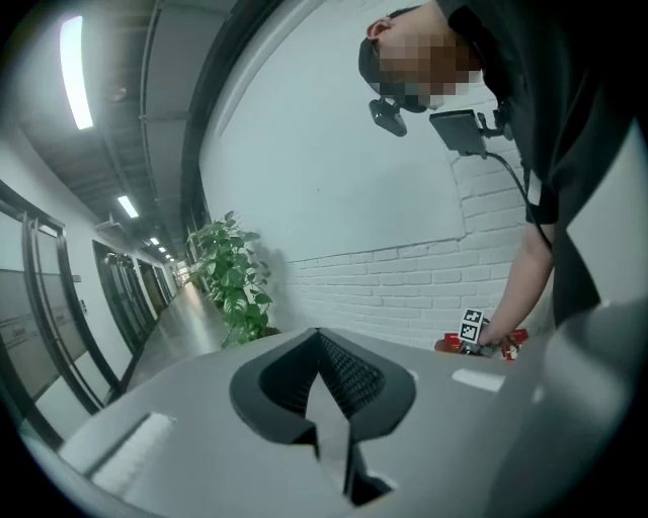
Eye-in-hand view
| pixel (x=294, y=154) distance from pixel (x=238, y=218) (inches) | 39.8 |
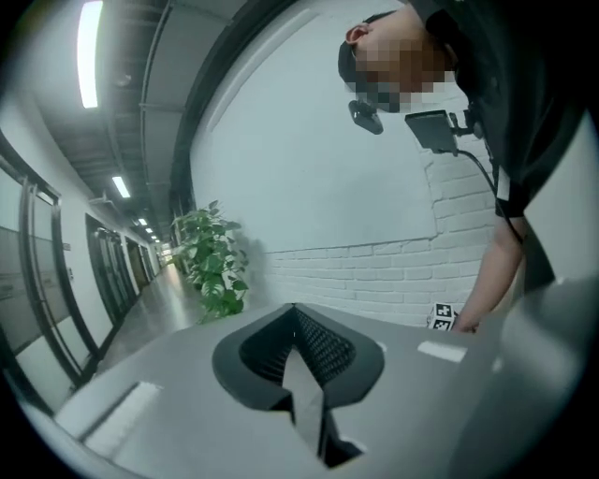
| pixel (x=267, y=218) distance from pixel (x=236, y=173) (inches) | 21.8 |
